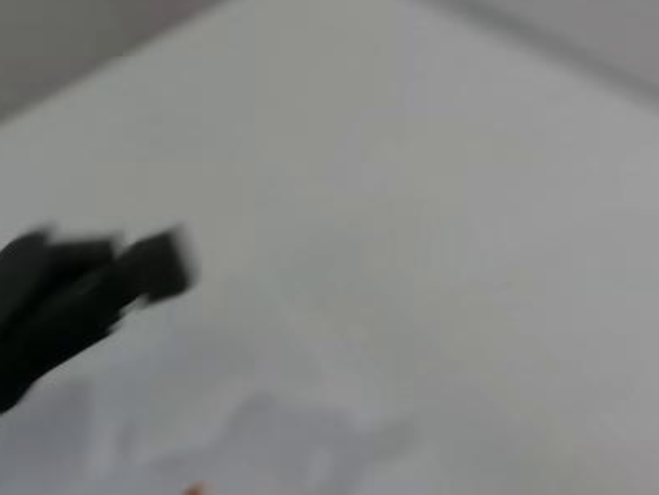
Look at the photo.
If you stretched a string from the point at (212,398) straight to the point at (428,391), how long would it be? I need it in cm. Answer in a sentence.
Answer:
A straight line from the point at (212,398) to the point at (428,391) would be 11.5 cm long.
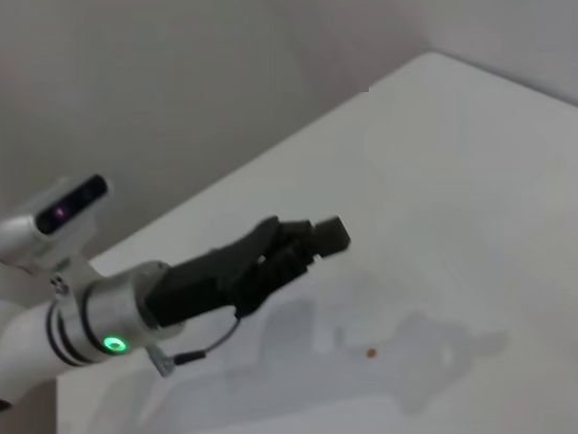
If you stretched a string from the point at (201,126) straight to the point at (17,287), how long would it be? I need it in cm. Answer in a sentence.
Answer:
A straight line from the point at (201,126) to the point at (17,287) would be 47.4 cm long.
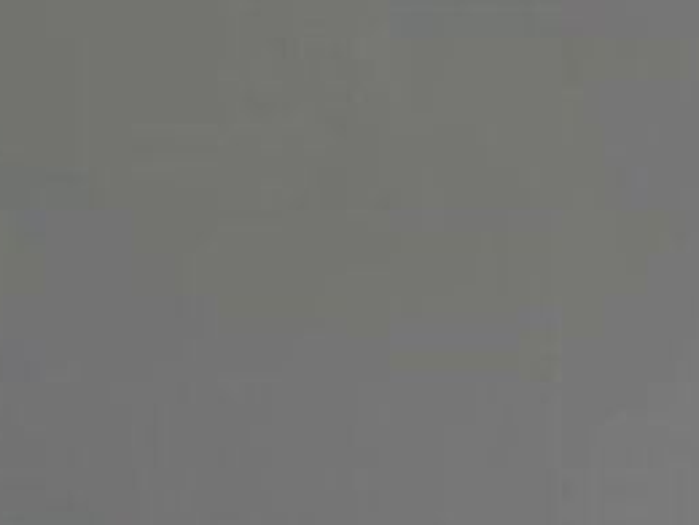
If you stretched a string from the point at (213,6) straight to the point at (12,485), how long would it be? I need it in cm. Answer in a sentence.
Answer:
A straight line from the point at (213,6) to the point at (12,485) would be 13.9 cm long.
